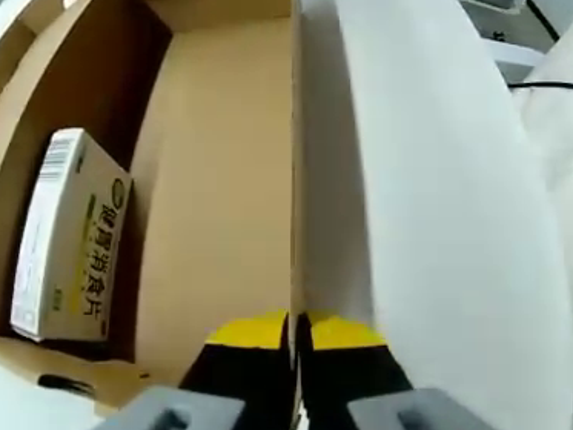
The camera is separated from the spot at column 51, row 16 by 8.4 inches.
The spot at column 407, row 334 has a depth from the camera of 6.2 inches.
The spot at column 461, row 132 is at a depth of 7.7 inches.
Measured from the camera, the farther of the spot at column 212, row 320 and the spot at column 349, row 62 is the spot at column 349, row 62.
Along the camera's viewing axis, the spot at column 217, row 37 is 9.8 inches out.
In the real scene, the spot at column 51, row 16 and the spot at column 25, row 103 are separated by 6.9 inches, point to point.
